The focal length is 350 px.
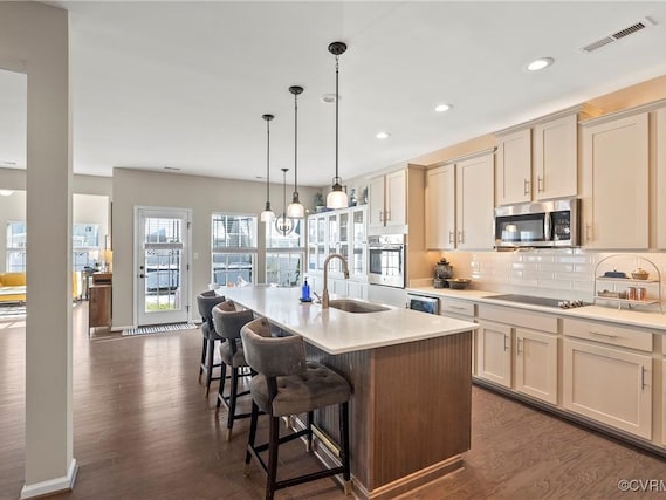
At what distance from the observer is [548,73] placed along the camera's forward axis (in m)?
2.74

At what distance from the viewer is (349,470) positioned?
2012mm

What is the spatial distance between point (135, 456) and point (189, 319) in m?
4.16

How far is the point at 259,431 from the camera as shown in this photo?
266 centimetres

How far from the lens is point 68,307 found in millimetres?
1945

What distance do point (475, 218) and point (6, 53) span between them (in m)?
3.99

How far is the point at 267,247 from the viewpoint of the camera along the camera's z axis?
7.03 meters

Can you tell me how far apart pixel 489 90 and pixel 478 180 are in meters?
1.10

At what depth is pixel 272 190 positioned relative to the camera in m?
7.02

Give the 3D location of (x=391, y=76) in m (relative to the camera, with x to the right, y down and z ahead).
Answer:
(0.45, -1.34, 2.76)

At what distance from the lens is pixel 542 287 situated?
144 inches

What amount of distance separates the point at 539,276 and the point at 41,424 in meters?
4.17

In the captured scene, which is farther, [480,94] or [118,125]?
[118,125]

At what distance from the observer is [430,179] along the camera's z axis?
455cm

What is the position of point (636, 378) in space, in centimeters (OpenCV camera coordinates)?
(207, 88, 252)

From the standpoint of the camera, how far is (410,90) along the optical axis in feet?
9.87

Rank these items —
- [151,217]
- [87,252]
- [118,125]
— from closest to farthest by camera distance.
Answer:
[118,125]
[151,217]
[87,252]

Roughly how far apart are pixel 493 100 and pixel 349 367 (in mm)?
2654

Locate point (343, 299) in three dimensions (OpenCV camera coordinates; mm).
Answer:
(89, 435, 3134)

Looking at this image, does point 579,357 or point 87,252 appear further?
point 87,252

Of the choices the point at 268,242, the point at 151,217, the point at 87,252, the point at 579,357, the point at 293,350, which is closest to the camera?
the point at 293,350

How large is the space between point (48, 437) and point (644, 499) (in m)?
3.32
